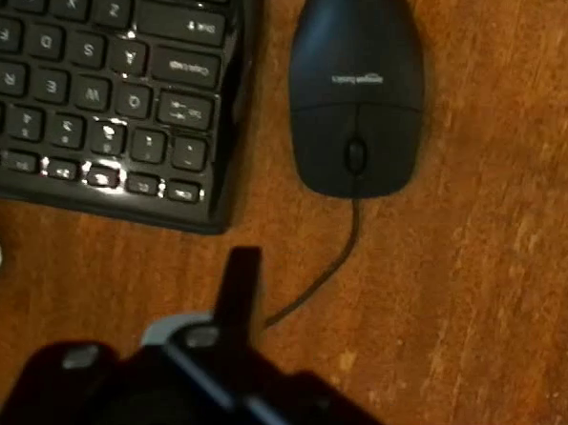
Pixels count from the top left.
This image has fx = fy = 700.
How far off is the surface at (286, 249) from whoever took this picture?
Answer:
Roughly 35.3 cm from the viewpoint.
Let me know the depth of the surface at (123, 302).
Answer:
The surface at (123, 302) sits about 36.5 cm away.
how far away is the surface at (475, 285) from the camera in this shot
Answer:
35.3 cm or so.
What's the spatial distance between the surface at (435, 16) and the surface at (339, 325)?
Answer:
That's roughly 16.1 cm.
What's the distance from my viewpoint to the surface at (339, 325)?
Answer:
36.3 cm from the camera.
